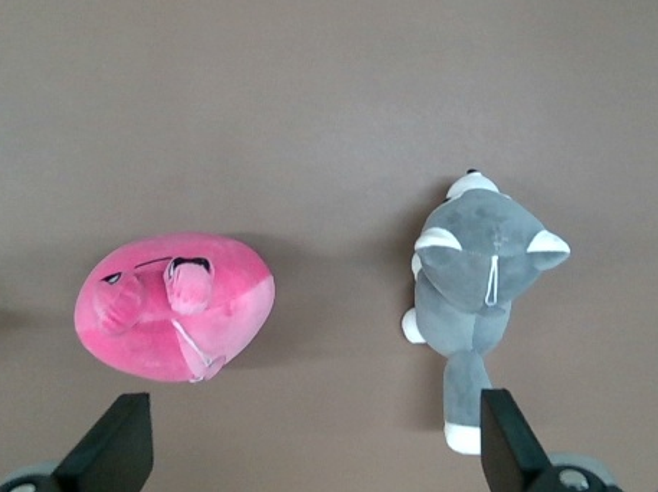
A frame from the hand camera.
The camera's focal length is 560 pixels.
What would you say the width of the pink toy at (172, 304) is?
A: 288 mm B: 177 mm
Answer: B
